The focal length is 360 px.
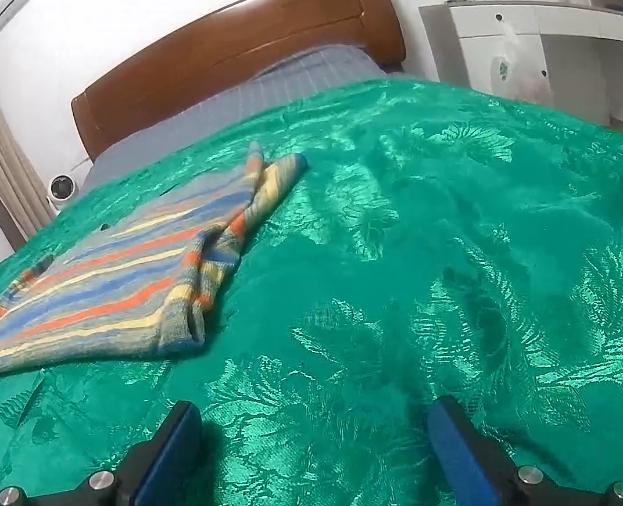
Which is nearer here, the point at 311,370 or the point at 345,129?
the point at 311,370

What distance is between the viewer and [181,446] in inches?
3.25

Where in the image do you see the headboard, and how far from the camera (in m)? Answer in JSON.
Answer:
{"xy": [237, 51], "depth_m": 1.510}

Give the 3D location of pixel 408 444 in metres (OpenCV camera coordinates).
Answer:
(0.025, 0.048, 0.080)

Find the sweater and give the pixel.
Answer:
[115, 288]

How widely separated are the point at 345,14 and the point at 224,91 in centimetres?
67.0

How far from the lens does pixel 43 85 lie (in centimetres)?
161.6

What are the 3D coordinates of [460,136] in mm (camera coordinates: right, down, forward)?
(109, -90, 244)

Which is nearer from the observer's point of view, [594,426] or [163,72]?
[594,426]

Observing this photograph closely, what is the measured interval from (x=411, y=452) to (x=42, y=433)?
16.4 centimetres

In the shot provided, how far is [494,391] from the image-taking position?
0.268 feet

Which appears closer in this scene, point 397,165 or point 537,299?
point 537,299

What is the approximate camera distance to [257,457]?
0.087 metres

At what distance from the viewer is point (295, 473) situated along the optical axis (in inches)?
3.17

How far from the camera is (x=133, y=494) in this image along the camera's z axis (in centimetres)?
5.6

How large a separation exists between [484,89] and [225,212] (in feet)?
4.709

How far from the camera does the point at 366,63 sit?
127.4 centimetres

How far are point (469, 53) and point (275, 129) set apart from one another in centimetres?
113.0

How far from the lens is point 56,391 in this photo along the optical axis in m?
0.141
